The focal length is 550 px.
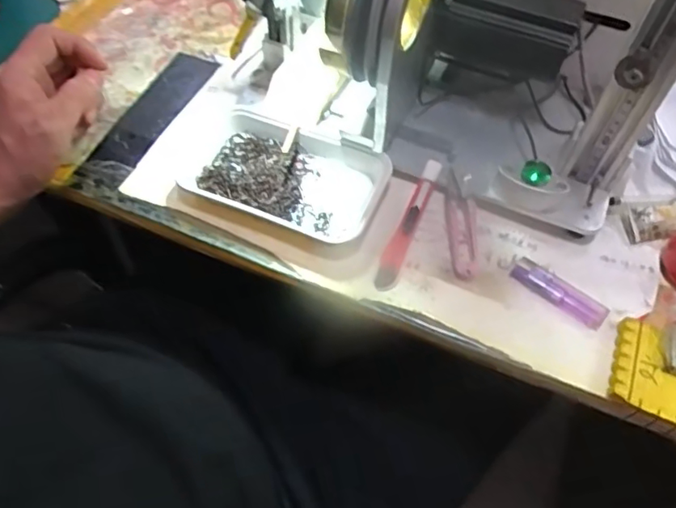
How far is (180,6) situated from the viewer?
2.510 feet

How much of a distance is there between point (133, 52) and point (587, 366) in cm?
63.2

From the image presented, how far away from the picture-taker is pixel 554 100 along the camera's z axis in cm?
55.1

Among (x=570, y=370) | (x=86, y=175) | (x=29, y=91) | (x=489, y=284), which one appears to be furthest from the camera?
(x=86, y=175)

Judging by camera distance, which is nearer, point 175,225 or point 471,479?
point 175,225

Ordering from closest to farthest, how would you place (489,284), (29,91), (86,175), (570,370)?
(570,370) → (489,284) → (29,91) → (86,175)

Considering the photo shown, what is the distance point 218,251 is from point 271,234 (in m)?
0.051

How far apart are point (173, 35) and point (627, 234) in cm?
59.4

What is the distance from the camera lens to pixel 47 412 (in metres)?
0.316

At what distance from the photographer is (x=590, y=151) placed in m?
0.458

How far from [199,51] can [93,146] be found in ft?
0.621

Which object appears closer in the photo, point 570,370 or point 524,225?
point 570,370

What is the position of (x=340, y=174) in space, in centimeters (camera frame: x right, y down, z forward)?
(0.3, -7.6, 52.0)

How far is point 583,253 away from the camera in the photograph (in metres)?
0.466

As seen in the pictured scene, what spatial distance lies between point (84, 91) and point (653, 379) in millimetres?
537

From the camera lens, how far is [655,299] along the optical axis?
442 millimetres

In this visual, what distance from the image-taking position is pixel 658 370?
397 millimetres

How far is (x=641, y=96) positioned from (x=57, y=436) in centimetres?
45.1

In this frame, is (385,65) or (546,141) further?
(546,141)

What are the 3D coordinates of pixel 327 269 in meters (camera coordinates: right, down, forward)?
(-0.009, 0.014, 0.471)

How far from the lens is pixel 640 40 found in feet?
1.232

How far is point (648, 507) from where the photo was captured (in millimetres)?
708

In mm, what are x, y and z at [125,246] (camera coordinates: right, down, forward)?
(-271, -10, 701)
